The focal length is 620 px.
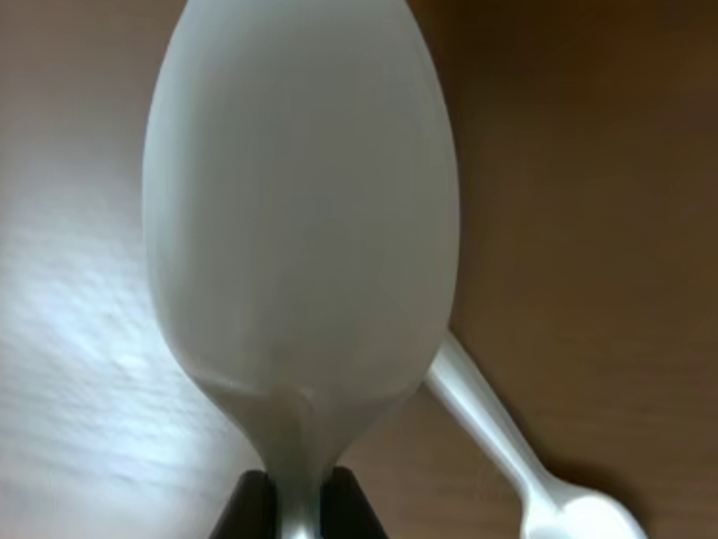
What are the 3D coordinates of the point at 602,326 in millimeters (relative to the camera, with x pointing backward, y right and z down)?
(-204, 76, 18)

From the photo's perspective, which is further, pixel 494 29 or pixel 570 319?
pixel 570 319

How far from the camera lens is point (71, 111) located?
0.16 m

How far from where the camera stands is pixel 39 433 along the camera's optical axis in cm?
20.1

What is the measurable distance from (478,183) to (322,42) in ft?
0.26

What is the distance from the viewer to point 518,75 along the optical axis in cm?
17.4

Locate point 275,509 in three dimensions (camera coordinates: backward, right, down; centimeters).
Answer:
(-8.5, -1.2, 3.4)

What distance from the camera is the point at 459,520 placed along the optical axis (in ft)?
0.75

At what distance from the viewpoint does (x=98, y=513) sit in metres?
0.22

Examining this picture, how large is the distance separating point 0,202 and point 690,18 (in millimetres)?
196

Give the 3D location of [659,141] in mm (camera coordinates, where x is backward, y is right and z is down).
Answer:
(-184, 83, -35)

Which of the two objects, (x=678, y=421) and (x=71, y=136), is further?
(x=678, y=421)

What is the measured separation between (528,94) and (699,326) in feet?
0.31

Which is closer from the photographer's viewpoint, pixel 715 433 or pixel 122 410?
pixel 122 410

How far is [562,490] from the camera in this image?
22.7cm

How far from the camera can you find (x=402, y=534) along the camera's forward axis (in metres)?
0.23

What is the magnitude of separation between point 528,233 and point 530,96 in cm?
3.9

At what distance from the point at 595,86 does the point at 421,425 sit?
0.12m

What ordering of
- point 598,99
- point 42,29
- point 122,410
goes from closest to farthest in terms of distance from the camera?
point 42,29 → point 598,99 → point 122,410

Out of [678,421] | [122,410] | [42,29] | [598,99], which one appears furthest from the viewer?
[678,421]

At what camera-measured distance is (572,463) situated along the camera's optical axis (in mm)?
224

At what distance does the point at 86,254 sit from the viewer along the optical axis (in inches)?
7.07
